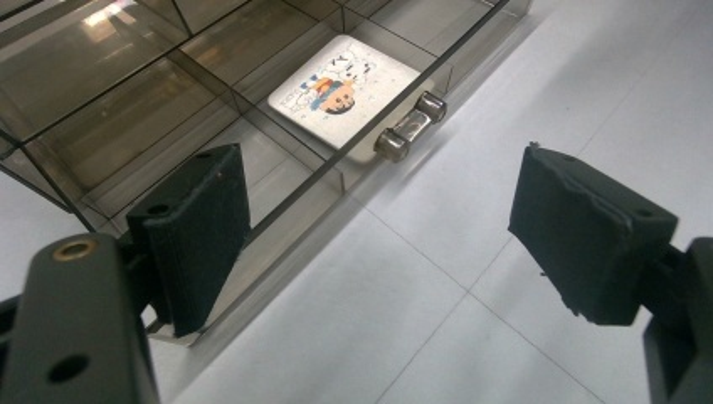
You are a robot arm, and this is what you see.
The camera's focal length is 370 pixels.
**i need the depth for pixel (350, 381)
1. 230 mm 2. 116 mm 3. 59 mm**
2

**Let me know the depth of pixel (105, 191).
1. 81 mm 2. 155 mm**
2

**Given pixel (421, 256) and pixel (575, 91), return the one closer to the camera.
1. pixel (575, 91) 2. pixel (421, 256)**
2

